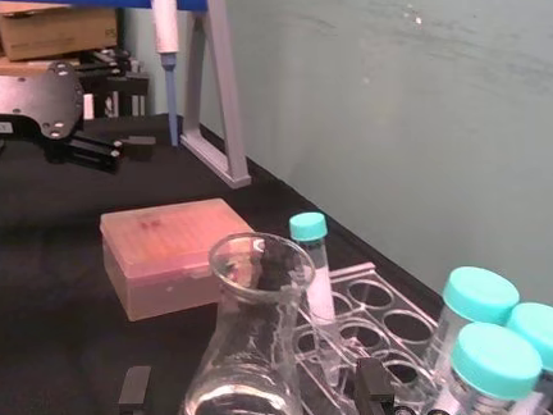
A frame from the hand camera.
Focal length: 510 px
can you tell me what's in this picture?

a lab-style setup on a black surface with a glass flask, a pink box, a clear rack, tubes with turquoise caps, a hanging pipette and part of a robot arm in the background.

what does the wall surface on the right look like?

it's a mostly plain grey-green surface with a few small scuffs and pale marks.

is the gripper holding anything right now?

nothing that can be seen

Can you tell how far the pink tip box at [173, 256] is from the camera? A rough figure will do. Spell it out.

Three hundred eighty-six millimetres.

